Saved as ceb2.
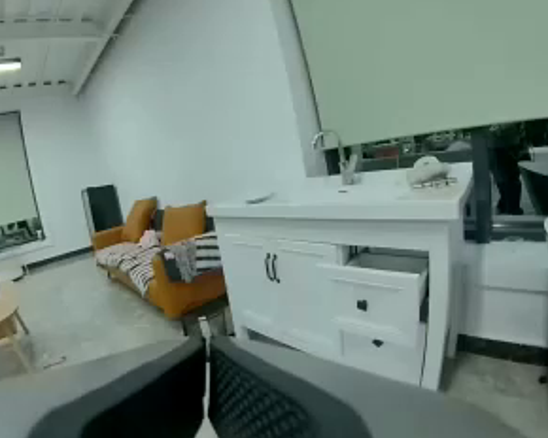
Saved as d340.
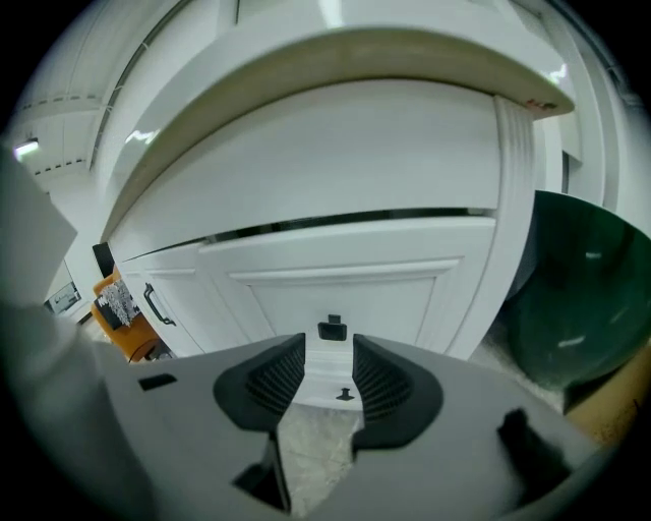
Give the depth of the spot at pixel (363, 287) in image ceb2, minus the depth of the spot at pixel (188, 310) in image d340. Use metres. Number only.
0.58
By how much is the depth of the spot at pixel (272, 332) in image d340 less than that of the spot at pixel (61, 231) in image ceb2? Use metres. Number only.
3.52
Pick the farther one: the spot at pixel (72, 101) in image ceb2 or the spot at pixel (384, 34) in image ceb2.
spot at pixel (72, 101) in image ceb2
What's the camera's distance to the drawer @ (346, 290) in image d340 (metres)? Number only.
0.14
